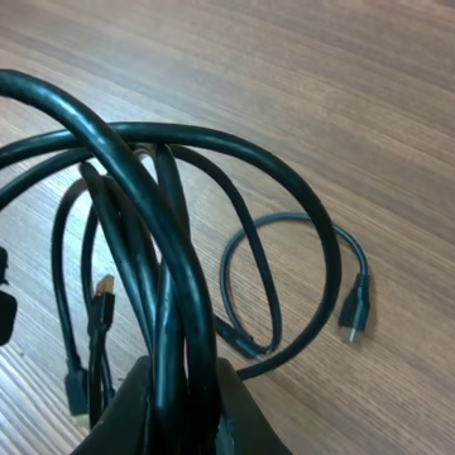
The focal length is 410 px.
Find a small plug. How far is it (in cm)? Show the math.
Pixel: (355, 310)
Edge pixels: (346, 342), (366, 274)
Apparent size = sqrt((366 - 346)^2 + (342 - 274)^2) = 71 px
Actual size ≈ 5.4 cm
Distance = focal length * actual size / apparent size = 410 * 5.4 / 71 = 31.2 cm
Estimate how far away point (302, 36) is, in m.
0.420
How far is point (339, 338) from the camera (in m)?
0.310
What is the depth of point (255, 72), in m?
0.413
